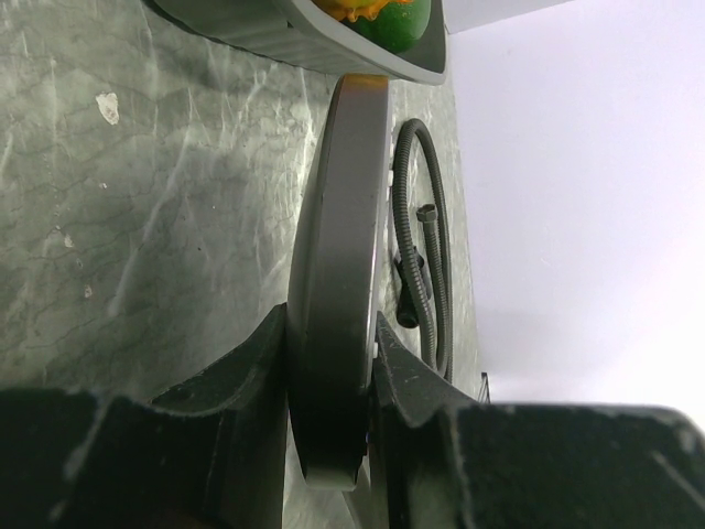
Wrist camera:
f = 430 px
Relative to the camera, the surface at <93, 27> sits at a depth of 13.8 centimetres.
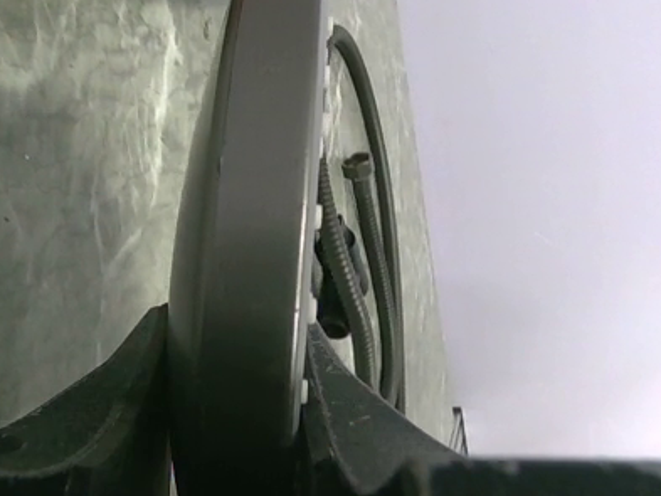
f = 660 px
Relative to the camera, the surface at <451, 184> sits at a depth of 91.3 centimetres.
